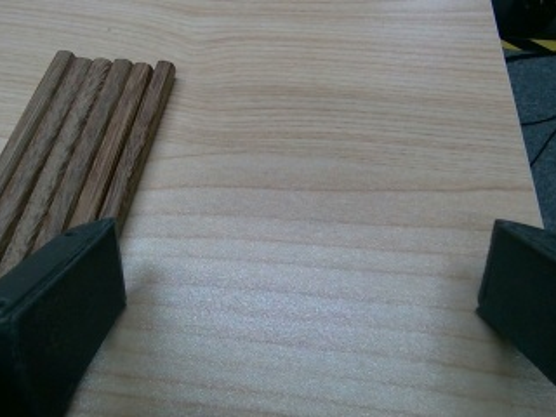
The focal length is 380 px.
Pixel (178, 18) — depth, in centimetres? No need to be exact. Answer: 15 cm.
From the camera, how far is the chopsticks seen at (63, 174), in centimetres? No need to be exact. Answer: 11 cm.
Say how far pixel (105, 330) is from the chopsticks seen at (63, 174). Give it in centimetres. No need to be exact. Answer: 5 cm.
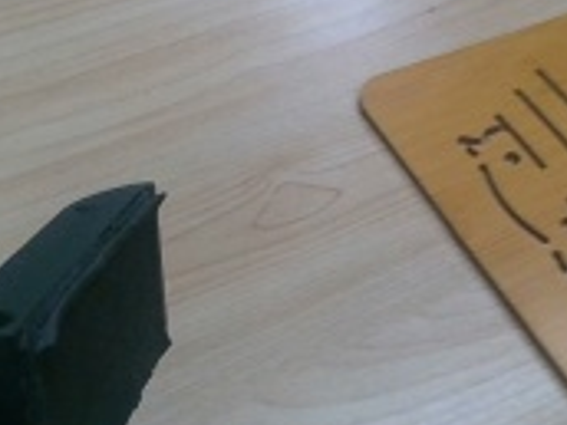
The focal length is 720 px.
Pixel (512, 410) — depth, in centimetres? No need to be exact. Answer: 19 cm.
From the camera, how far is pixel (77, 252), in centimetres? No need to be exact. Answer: 8 cm.
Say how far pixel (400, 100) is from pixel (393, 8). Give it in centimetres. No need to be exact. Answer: 6 cm.
